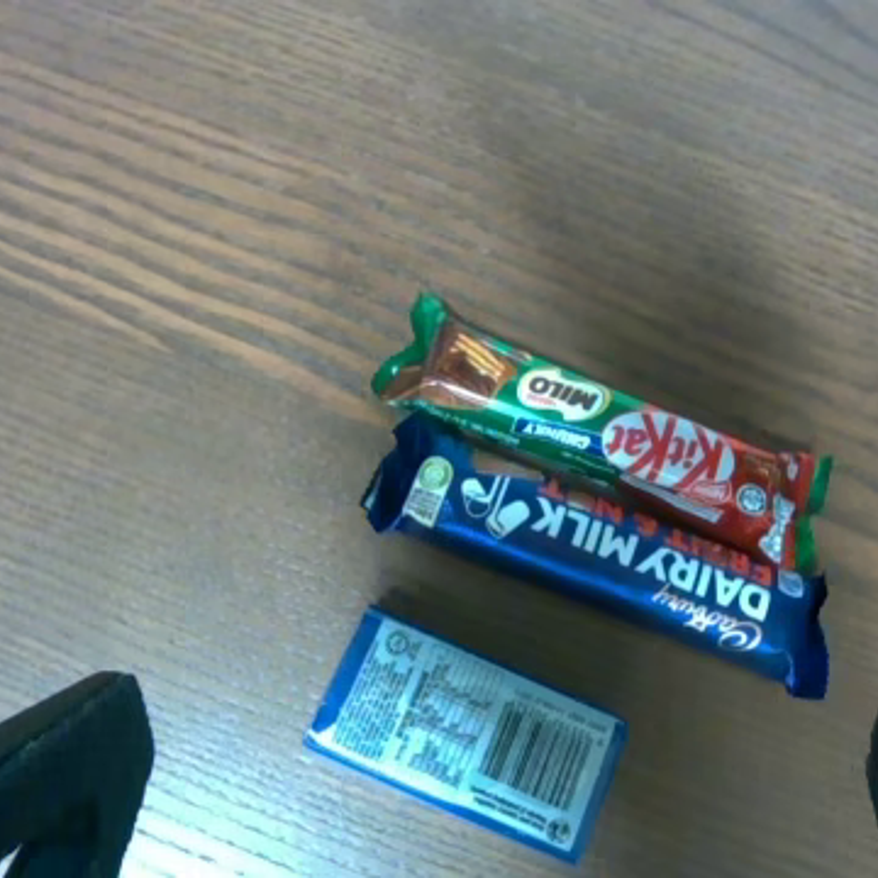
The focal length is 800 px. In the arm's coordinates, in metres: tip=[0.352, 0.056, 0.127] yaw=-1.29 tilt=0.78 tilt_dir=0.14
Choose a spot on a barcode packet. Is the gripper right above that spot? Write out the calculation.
Barcode packet: at (445, 723)
Spot straight below the gripper: (436, 707)
Gap right in the picture: about 0.002 m
Gap up in the picture: about -0.005 m
Picture right, in the arm's axes = (cos(yaw), sin(yaw)) = (cos(-1.29), sin(-1.29)) = (0.277, -0.961)
Picture up, in the arm's axes = (-sin(yaw), cos(yaw)) = (0.961, 0.277)
Move = gap right * picture right + gap up * picture up = 0.002 * (0.277, -0.961) + (-0.005) * (0.961, 0.277) = (-0.004, -0.003) m
New position = tip + move = (0.352, 0.056) + (-0.004, -0.003) = (0.348, 0.053) m
Length of the move = sqrt((-0.004)^2 + (-0.003)^2) = 0.005 m
Lined up (within 0.02 m)? 0.005 < 0.02, so yes
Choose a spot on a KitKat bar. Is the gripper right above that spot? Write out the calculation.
KitKat bar: at (737, 488)
Spot straight below the gripper: (436, 707)
Gap right in the picture: about 0.086 m
Gap up in the picture: about 0.061 m
Picture right, in the arm's axes = (cos(yaw), sin(yaw)) = (cos(-1.29), sin(-1.29)) = (0.277, -0.961)
Picture up, in the arm's axes = (-sin(yaw), cos(yaw)) = (0.961, 0.277)
Move = gap right * picture right + gap up * picture up = 0.086 * (0.277, -0.961) + 0.061 * (0.961, 0.277) = (0.082, -0.066) m
New position = tip + move = (0.352, 0.056) + (0.082, -0.066) = (0.434, -0.010) m
Length of the move = sqrt(0.082^2 + (-0.066)^2) = 0.105 m
Lined up (within 0.02 m)? 0.105 >= 0.02, so no
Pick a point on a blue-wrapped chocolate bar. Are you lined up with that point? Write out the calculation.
Blue-wrapped chocolate bar: at (452, 496)
Spot straight below the gripper: (436, 707)
Gap right in the picture: about 0.003 m
Gap up in the picture: about 0.056 m
Picture right, in the arm's axes = (cos(yaw), sin(yaw)) = (cos(-1.29), sin(-1.29)) = (0.277, -0.961)
Picture up, in the arm's axes = (-sin(yaw), cos(yaw)) = (0.961, 0.277)
Move = gap right * picture right + gap up * picture up = 0.003 * (0.277, -0.961) + 0.056 * (0.961, 0.277) = (0.055, 0.013) m
New position = tip + move = (0.352, 0.056) + (0.055, 0.013) = (0.407, 0.069) m
Length of the move = sqrt(0.055^2 + 0.013^2) = 0.057 m
Lined up (within 0.02 m)? 0.057 >= 0.02, so no
